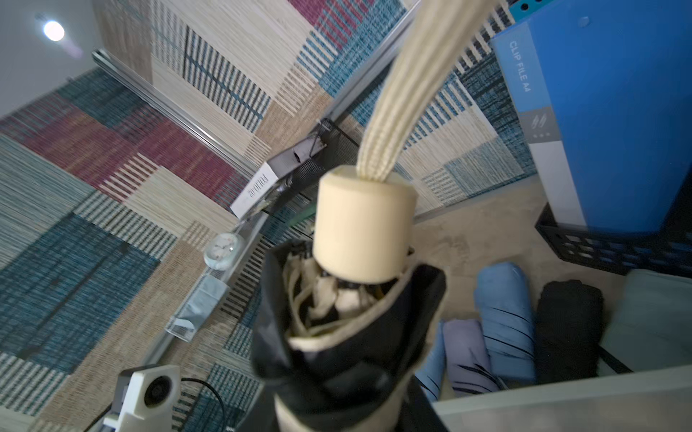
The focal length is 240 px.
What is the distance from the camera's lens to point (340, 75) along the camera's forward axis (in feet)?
1.676

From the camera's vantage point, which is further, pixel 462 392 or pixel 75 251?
pixel 75 251

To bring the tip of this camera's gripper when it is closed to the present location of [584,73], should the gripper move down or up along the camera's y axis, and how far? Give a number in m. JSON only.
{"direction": "up", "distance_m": 0.178}

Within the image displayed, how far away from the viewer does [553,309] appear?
0.330 meters

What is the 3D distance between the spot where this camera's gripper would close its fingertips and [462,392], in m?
0.369

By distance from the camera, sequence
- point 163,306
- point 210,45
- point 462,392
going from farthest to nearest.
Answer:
1. point 163,306
2. point 210,45
3. point 462,392

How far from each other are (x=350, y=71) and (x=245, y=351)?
0.748 metres

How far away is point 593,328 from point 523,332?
7.5cm

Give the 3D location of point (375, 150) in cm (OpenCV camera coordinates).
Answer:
(0.8, -1.4, 5.7)

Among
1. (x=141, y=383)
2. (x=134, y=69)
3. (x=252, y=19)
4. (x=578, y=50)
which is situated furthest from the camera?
(x=134, y=69)

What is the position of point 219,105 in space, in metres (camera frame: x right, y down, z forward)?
(-0.344, -0.285, 0.685)

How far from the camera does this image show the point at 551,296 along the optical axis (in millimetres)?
340

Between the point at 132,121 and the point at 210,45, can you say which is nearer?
the point at 210,45

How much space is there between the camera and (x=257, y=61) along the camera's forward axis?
0.541 m

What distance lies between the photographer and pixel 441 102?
0.500m

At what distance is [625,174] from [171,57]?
87.3 cm

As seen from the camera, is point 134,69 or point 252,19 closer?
point 252,19

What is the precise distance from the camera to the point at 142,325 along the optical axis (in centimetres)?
59.7

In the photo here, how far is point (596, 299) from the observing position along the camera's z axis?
30.7 centimetres

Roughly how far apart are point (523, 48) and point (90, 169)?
90.9 cm

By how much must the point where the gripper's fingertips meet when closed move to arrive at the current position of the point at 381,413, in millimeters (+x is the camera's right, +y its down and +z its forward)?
(9, -7, -39)

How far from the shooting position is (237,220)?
800 mm

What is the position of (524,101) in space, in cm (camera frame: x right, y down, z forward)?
(21.9, -12.6, 29.1)

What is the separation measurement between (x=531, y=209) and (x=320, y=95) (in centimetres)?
49.1

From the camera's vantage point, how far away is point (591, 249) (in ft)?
1.062

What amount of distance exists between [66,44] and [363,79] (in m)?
0.743

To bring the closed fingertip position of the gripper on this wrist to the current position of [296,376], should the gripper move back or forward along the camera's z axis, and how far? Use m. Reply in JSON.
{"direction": "back", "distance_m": 0.043}
